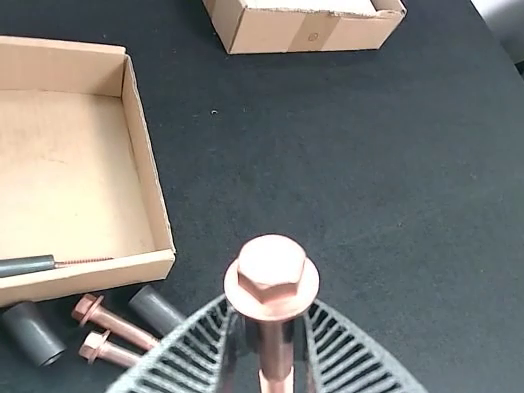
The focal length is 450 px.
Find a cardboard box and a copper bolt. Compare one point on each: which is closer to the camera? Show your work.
Cardboard box: at (81, 194), depth ≈ 28.3 cm
Copper bolt: at (87, 310), depth ≈ 25.1 cm
Comparison: 25.1 < 28.3
Closer to the camera: copper bolt
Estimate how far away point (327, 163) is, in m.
0.396
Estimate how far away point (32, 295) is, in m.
0.239
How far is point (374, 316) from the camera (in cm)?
35.4
